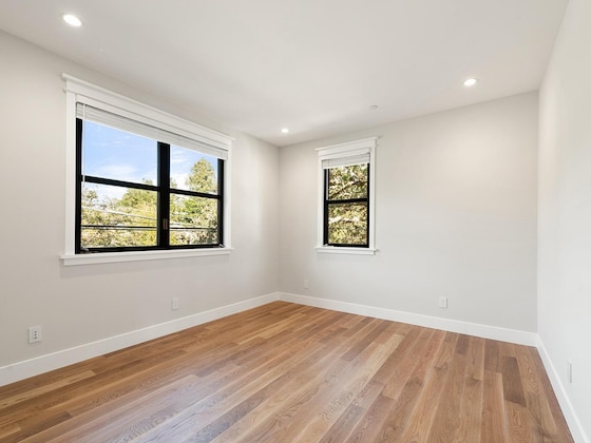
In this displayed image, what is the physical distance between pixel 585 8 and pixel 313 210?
3.41m

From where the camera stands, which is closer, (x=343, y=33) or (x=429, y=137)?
(x=343, y=33)

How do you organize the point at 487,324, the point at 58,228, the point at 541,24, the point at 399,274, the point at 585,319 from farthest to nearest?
the point at 399,274
the point at 487,324
the point at 58,228
the point at 541,24
the point at 585,319

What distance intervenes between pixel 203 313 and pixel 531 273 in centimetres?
367

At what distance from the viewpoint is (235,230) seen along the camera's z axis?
4.13 metres

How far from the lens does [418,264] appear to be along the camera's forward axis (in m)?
3.57

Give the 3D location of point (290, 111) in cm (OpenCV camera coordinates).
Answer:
(-6, -133, 349)

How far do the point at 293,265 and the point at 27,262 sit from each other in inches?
127

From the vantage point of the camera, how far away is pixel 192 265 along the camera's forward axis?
3528 mm

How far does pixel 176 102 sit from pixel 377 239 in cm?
298

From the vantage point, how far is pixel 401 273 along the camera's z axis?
12.1ft

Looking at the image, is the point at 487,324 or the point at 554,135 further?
the point at 487,324

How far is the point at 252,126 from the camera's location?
4006 mm

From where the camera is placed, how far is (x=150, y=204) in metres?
3.19

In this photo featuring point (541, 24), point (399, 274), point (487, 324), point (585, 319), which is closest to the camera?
point (585, 319)

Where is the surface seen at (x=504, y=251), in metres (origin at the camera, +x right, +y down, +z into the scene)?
(2.23, 0.32, 3.05)

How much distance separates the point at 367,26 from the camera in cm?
202

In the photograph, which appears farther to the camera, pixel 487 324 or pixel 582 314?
pixel 487 324

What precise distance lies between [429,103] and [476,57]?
88cm

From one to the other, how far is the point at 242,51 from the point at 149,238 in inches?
83.6

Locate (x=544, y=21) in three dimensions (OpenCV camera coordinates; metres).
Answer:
(1.70, -1.36, 1.94)

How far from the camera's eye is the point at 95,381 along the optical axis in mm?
2259

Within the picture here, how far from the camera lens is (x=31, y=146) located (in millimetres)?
2323
